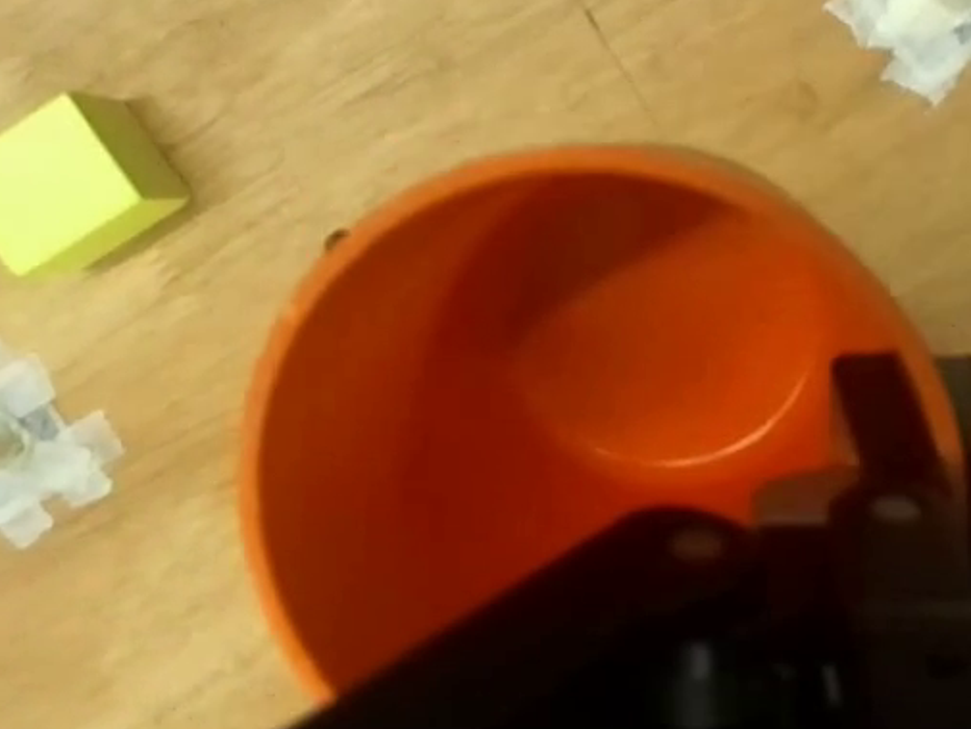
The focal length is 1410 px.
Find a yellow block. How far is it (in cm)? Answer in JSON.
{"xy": [68, 187], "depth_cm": 30.7}
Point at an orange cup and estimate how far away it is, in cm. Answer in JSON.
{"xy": [562, 335], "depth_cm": 22.1}
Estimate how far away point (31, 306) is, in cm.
34.3
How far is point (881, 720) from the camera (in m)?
0.092
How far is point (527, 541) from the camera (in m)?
0.205
